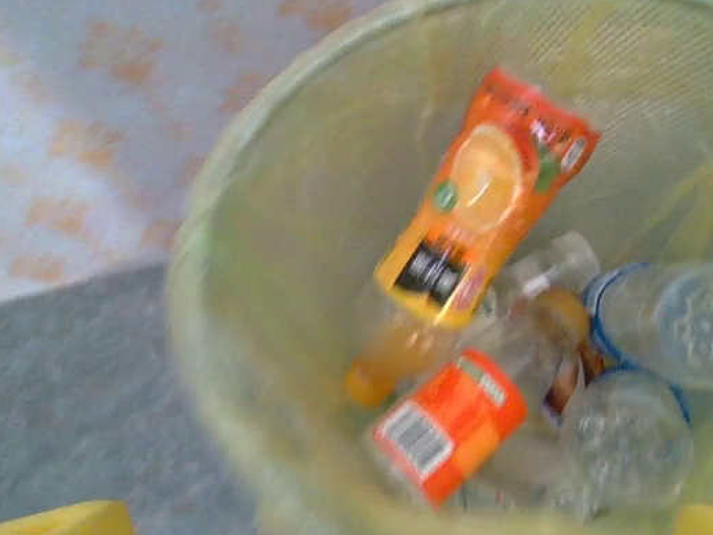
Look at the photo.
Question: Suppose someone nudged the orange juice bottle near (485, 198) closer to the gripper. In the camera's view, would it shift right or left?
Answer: left

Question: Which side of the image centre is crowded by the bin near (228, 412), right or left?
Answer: left

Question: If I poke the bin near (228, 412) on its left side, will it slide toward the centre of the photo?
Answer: yes

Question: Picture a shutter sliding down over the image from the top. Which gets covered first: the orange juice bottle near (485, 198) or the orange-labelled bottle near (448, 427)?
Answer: the orange juice bottle

